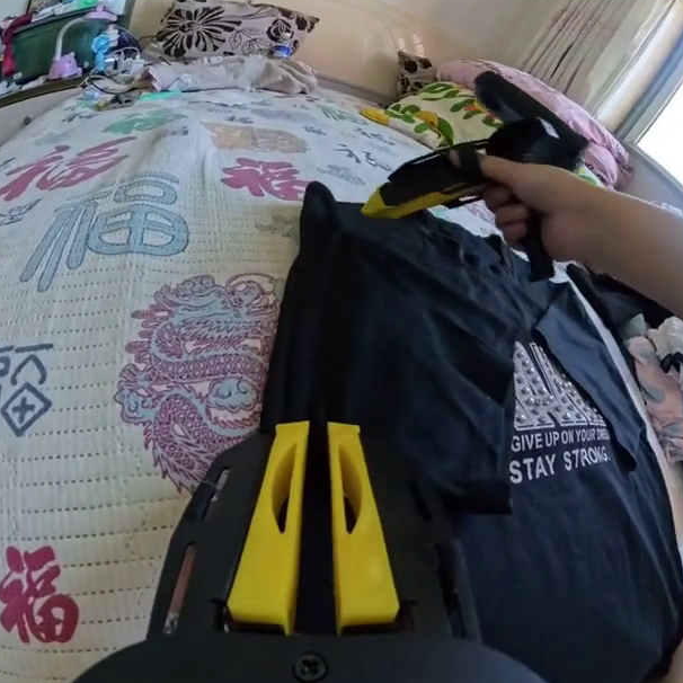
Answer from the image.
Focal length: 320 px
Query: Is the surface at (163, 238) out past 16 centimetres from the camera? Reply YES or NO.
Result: YES
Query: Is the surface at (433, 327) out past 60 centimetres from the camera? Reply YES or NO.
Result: NO
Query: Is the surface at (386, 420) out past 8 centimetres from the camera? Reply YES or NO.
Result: YES
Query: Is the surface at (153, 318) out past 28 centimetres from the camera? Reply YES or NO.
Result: NO
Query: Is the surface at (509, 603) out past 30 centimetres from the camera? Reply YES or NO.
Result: NO
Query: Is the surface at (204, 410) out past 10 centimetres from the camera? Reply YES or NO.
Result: YES
